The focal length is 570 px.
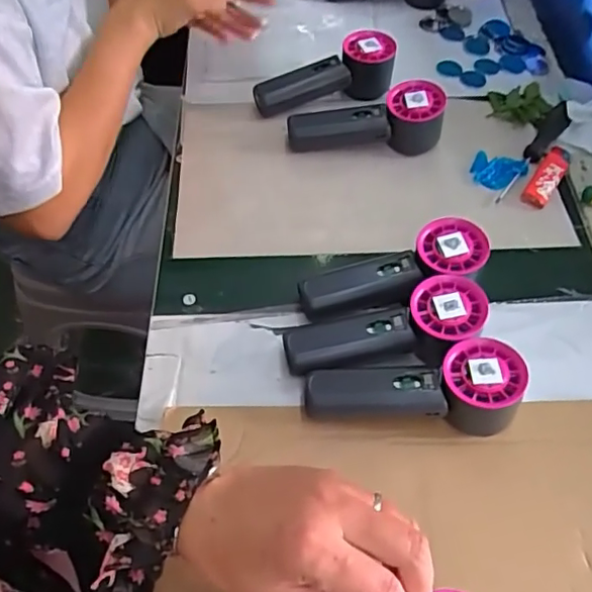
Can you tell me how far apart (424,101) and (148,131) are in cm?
36.7

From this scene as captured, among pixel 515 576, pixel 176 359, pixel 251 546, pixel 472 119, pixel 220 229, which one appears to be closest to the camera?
pixel 251 546

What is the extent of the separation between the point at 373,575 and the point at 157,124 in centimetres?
63.1

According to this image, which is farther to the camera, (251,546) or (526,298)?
(526,298)

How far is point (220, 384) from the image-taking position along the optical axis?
0.458 metres

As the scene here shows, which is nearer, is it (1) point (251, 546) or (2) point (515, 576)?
(1) point (251, 546)

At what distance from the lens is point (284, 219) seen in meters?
0.544

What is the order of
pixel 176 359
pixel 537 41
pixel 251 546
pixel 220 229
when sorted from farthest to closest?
pixel 537 41 → pixel 220 229 → pixel 176 359 → pixel 251 546

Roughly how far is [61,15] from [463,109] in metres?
0.415

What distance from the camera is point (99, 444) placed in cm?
33.4

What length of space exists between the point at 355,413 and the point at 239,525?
0.156m

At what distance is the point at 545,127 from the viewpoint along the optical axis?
0.609 m

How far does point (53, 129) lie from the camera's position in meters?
0.489

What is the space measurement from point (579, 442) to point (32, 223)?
496 millimetres

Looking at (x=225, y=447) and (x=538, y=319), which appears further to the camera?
(x=538, y=319)

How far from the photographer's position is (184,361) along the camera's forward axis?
465 mm

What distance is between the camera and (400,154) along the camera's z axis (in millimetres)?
598

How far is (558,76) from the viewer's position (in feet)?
2.181

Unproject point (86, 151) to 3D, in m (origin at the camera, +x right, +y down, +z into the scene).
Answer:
(-0.198, -0.137, 0.543)

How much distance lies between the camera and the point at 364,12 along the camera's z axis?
736 millimetres

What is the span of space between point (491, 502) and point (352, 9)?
2.033ft

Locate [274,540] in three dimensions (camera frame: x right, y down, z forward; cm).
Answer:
(-1.1, 12.0, 28.2)

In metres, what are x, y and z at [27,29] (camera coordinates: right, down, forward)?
(-0.217, -0.216, 0.464)
